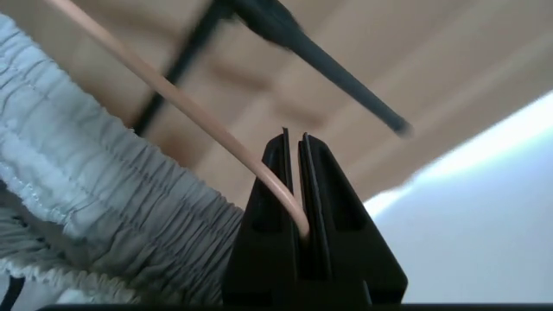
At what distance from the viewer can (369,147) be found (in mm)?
757

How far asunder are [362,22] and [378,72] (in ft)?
0.433

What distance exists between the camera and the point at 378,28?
50.6 centimetres

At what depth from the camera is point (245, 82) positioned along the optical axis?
0.551 metres

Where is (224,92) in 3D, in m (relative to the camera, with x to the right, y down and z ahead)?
(-0.099, -0.125, 0.559)

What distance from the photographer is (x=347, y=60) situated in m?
0.559

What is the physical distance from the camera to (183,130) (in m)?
0.631

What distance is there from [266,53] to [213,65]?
0.319ft

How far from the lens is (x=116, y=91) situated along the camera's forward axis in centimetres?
49.5

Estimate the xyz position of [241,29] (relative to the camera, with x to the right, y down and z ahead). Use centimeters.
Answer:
(-5.2, -20.1, 44.5)

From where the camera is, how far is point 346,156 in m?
0.777

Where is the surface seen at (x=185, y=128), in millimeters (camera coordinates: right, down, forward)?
(-197, -61, 624)

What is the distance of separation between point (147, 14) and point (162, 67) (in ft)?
0.302

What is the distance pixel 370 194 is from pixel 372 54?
506mm

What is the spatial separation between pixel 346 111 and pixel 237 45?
0.309 m

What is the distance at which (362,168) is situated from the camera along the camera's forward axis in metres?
0.816

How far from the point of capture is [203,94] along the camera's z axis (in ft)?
1.788

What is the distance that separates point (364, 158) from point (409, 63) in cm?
29.2
